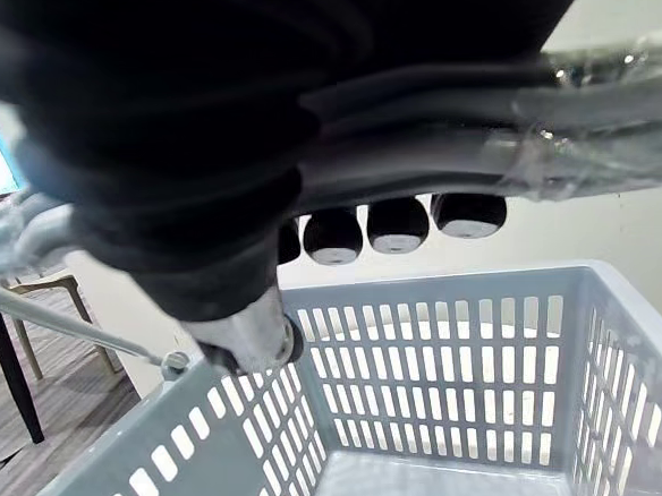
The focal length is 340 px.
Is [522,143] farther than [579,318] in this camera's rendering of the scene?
No

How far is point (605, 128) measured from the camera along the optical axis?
0.251ft

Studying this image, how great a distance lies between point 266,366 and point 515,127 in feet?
0.303

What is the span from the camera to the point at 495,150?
0.081 meters

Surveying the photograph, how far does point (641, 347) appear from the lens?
0.490 ft

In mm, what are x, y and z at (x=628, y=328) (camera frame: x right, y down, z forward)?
(144, 39, 166)

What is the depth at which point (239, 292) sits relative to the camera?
0.072 metres

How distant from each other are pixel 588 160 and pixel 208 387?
0.213 m

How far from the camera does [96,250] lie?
6.6 cm

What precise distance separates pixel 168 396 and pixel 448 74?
199mm

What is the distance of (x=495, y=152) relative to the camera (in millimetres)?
81

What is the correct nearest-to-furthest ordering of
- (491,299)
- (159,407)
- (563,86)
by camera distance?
1. (563,86)
2. (159,407)
3. (491,299)

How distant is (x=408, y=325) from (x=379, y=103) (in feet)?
0.756

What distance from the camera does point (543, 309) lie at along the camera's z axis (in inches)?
10.34

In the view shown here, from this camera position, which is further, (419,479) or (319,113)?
(419,479)

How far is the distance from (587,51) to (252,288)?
89 mm

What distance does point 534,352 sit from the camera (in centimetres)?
25.9

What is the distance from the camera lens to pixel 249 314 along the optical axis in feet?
0.266

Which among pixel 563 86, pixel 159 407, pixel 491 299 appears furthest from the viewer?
pixel 491 299

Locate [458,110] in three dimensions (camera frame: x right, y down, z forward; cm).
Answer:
(2.8, -3.0, 7.7)

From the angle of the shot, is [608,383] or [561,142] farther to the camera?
[608,383]

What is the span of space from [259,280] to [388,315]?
228mm

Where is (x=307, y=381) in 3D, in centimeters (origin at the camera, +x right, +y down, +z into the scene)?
(-2.2, 12.4, 31.5)
